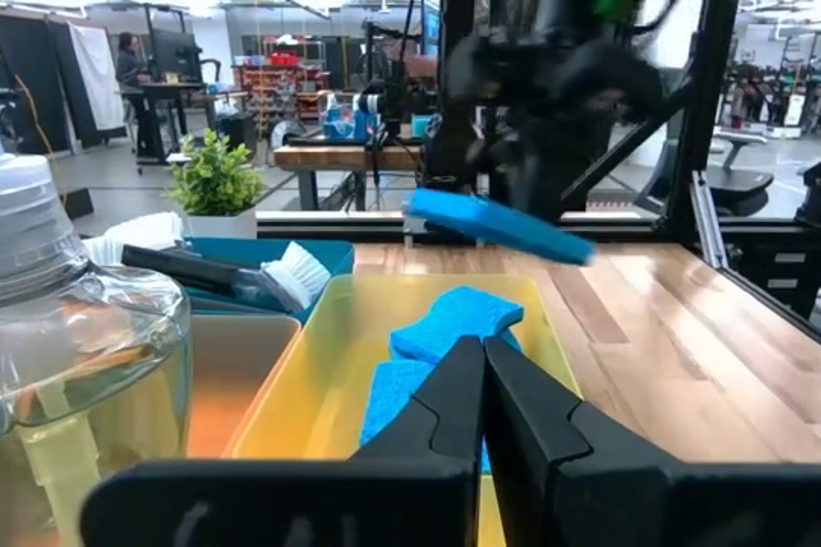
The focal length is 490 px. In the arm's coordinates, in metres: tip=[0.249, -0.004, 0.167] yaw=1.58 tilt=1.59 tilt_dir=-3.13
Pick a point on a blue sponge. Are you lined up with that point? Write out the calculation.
Blue sponge: at (472, 215)
Spot straight below the gripper: below the picture
Offset right in the picture ≈ 0.005 m
Offset up in the picture ≈ 0.161 m
Picture right, in the arm's axes = (cos(yaw), sin(yaw)) = (cos(1.58), sin(1.58)) = (-0.009, 1.000)
Picture up, in the arm's axes = (-sin(yaw), cos(yaw)) = (-1.000, -0.009)
Move = offset right × picture right + offset up × picture up = 0.005 × (-0.009, 1.000) + 0.161 × (-1.000, -0.009) = (-0.161, 0.004) m
New position = tip + move = (0.249, -0.004) + (-0.161, 0.004) = (0.088, 0.000) m
Length of the move = √((-0.161)² + 0.004²) = 0.161 m
Lined up (within 0.02 m)? 0.161 ≥ 0.02, so no
